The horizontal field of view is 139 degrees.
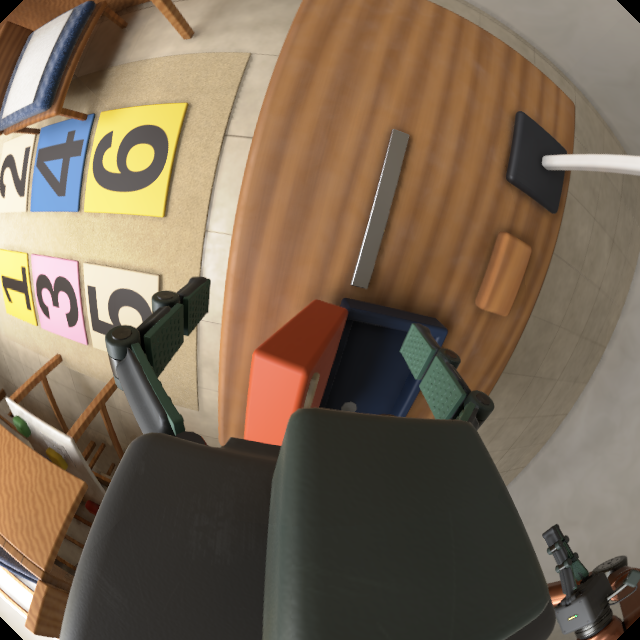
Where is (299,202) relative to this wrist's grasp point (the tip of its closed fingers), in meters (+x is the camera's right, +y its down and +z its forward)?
(-0.022, -0.158, 0.160)

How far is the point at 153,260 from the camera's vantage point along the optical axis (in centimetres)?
108.6

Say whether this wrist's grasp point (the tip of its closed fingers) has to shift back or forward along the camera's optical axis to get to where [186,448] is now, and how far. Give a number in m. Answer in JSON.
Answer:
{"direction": "back", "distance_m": 0.130}

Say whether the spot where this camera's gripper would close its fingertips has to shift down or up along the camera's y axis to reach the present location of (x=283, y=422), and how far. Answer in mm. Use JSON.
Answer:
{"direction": "down", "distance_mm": 92}

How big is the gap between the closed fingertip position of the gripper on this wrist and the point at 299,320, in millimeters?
102

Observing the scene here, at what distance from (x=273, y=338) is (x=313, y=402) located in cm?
11.3

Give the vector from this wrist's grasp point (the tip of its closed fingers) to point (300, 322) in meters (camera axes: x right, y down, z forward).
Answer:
(-0.015, 0.004, 0.097)

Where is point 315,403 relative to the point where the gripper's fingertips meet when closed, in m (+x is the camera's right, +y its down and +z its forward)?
(0.000, 0.109, 0.155)

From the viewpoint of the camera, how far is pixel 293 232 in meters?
0.35

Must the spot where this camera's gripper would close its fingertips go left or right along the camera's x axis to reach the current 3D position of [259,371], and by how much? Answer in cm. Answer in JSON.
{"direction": "left", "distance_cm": 4.3}

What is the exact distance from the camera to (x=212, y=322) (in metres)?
1.25

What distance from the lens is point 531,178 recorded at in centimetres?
29.7

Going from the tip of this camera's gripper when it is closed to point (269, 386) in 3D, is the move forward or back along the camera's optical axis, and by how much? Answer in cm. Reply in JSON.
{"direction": "forward", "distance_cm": 3.6}

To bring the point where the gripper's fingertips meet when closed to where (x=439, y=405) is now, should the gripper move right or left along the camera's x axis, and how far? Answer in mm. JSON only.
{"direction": "right", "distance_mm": 70}

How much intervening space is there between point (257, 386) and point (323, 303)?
0.524 feet

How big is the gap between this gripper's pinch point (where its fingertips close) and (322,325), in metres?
0.10

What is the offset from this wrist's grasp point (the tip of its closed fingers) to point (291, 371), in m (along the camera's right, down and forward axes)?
(-0.016, 0.041, 0.025)

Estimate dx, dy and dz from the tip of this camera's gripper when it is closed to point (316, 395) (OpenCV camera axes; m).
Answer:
(0.001, 0.091, 0.131)

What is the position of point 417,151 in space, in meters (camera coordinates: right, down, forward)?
(0.140, -0.242, 0.306)
